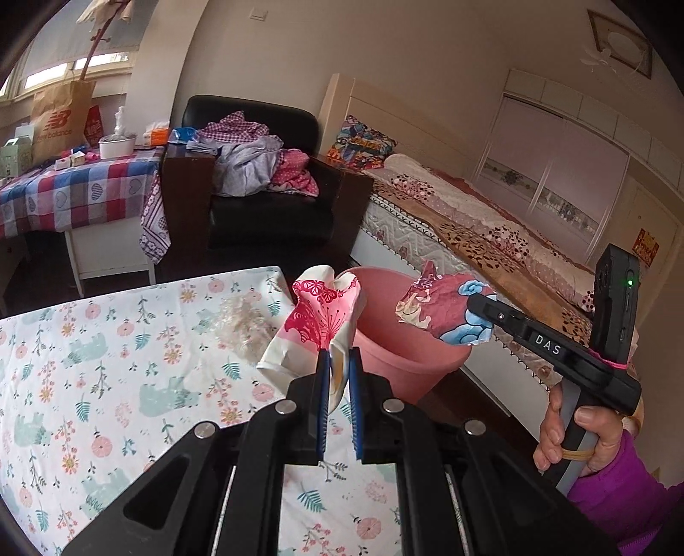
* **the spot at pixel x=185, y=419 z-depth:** 190 mm
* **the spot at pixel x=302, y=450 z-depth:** 67 mm
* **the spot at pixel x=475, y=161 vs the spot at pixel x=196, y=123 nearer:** The spot at pixel x=196, y=123
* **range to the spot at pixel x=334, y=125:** 1438 mm
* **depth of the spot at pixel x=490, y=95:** 2076 mm
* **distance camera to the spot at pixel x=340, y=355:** 123 mm
